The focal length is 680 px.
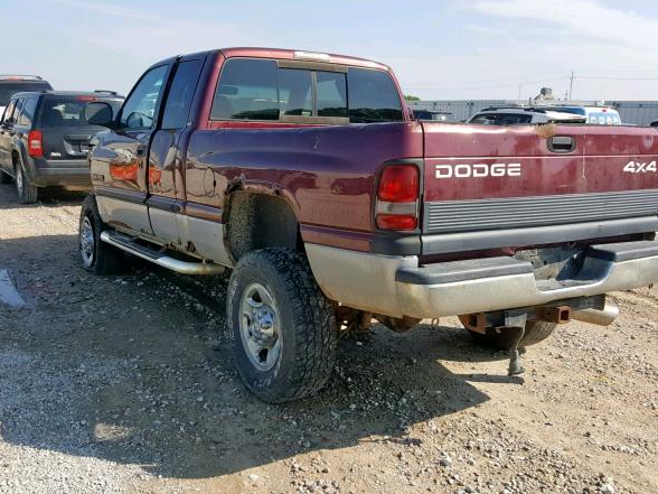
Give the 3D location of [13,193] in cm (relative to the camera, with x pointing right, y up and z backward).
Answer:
(-621, 106, -1343)

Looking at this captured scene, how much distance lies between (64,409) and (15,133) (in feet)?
30.8

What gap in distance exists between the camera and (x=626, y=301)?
614cm

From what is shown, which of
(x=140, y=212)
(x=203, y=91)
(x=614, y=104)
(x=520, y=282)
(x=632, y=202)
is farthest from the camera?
(x=614, y=104)

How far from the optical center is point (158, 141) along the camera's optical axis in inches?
203

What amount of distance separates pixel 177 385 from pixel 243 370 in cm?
46

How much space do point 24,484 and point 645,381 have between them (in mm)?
3685

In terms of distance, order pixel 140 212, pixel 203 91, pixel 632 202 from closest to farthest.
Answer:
pixel 632 202, pixel 203 91, pixel 140 212

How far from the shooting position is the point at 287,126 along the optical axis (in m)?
4.96

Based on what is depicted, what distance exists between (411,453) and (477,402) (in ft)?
2.47

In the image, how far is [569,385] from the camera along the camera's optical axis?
14.2ft

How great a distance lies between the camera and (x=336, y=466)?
3.40 metres

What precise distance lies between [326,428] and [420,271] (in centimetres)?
121

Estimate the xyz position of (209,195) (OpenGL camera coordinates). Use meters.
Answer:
(-0.78, 0.34, -4.47)

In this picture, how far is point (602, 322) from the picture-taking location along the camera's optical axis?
4057 mm

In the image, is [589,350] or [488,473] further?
[589,350]

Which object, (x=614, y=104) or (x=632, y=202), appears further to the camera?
(x=614, y=104)

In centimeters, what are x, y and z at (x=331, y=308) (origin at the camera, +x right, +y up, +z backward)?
(2, -34, -373)

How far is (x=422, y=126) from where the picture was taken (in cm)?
307

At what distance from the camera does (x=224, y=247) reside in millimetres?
4437

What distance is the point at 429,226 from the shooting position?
314 centimetres

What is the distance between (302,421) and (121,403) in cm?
109

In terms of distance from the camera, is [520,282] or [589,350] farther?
[589,350]
